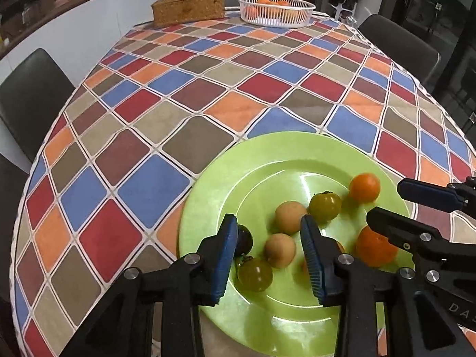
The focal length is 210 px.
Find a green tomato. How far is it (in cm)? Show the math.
Position in the image: (324, 205)
Edge pixels: (314, 194), (335, 217)
Size in the image = √((335 − 314)² + (217 − 194)²) = 31 px
Real size ≈ 2.8 cm
Depth = focal length × real size ÷ size in the image = 210 × 2.8 ÷ 31 = 19.0 cm
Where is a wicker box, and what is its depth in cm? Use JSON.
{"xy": [187, 10], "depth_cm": 51.8}
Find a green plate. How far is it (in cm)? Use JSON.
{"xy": [236, 173], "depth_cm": 19.9}
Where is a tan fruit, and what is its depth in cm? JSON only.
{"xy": [279, 250], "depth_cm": 14.9}
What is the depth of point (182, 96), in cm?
29.2
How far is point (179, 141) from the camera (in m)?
0.237
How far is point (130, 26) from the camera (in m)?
1.133
